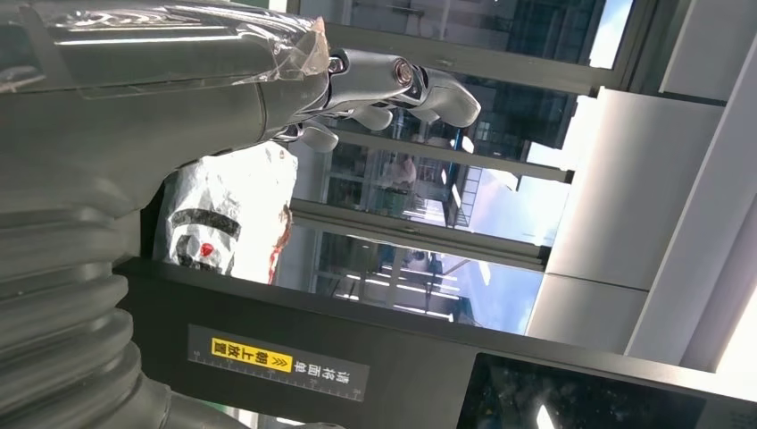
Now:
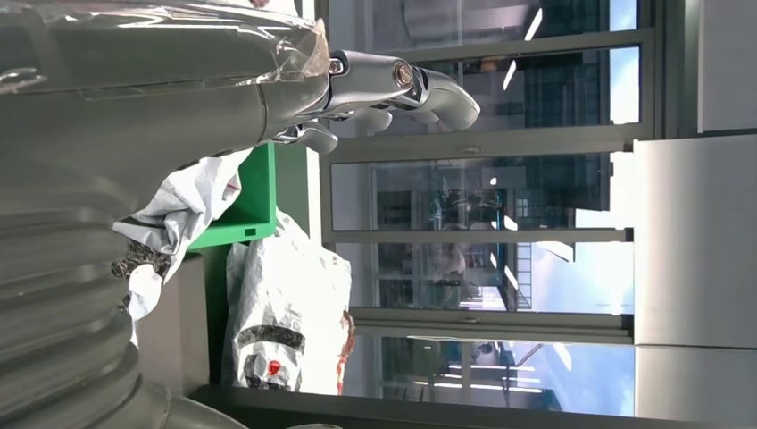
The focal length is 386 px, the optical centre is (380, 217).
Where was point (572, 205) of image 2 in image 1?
[529, 137]
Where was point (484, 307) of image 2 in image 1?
[425, 219]
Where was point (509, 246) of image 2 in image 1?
[461, 166]
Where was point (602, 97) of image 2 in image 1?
[588, 33]
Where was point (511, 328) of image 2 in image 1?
[444, 242]
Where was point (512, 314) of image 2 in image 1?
[449, 230]
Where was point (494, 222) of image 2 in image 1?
[452, 141]
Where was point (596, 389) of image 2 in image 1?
[504, 303]
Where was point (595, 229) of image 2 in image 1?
[542, 166]
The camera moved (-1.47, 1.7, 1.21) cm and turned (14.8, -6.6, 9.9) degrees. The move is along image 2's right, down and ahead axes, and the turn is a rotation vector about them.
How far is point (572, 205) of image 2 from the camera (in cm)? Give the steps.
In image 1: (529, 137)
Lens distortion: small
Without the rotation = (529, 137) rotated by (-14.8, 6.6, -9.9) degrees = (569, 207)
Shift in x = 569 - 572 = -3 px, too small to triangulate
Estimated depth: about 213.3 cm
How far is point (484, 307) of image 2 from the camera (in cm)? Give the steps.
In image 1: (425, 219)
Lens distortion: small
Without the rotation = (425, 219) rotated by (-14.8, 6.6, -9.9) degrees = (482, 309)
Shift in x = 482 - 484 = -2 px, too small to triangulate
Estimated depth: about 227.1 cm
